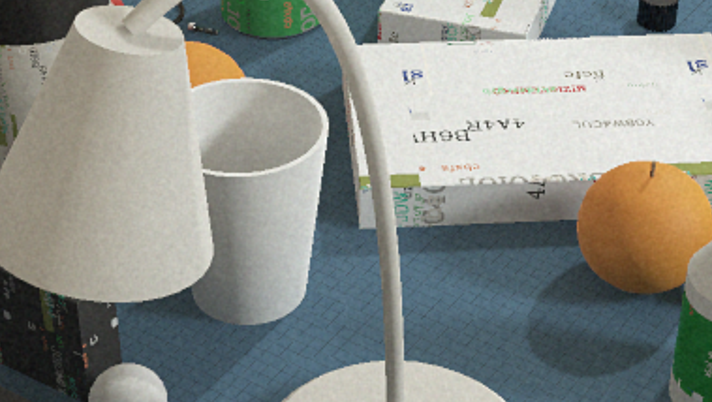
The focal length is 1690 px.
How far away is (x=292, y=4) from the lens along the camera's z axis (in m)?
1.16

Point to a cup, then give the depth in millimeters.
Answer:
(260, 203), 873 millimeters

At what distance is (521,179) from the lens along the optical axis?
99.3cm

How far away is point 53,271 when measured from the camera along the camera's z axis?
0.63 metres

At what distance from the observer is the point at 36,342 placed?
88.0cm

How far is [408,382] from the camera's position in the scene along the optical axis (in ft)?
2.86

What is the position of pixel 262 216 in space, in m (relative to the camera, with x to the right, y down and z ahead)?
(-0.049, 0.008, 0.880)

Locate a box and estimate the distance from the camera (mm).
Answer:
(549,124), 1039 mm

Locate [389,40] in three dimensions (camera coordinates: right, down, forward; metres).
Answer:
(0.023, -0.110, 1.163)

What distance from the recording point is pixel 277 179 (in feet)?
2.84

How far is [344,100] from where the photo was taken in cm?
111.1

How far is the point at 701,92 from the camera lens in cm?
106.8

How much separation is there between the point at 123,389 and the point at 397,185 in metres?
0.23
